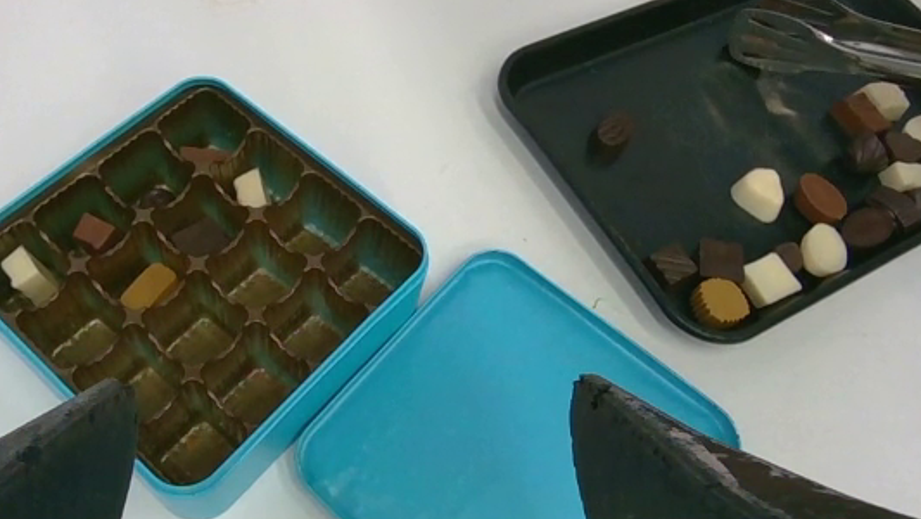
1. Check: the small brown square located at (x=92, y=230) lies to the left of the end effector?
yes
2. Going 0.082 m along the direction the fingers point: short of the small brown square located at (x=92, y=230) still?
yes
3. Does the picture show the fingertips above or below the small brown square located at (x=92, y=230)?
below
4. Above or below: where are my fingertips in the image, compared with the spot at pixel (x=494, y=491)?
above
